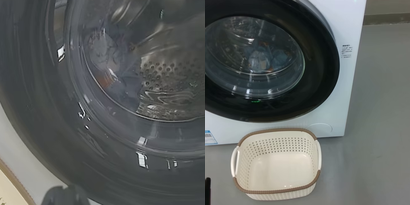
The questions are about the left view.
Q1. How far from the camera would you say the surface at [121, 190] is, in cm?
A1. 41.9

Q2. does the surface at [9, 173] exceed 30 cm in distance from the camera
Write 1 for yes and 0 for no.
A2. 1

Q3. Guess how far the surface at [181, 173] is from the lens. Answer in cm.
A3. 42.5

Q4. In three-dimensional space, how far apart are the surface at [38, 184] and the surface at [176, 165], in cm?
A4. 22.7

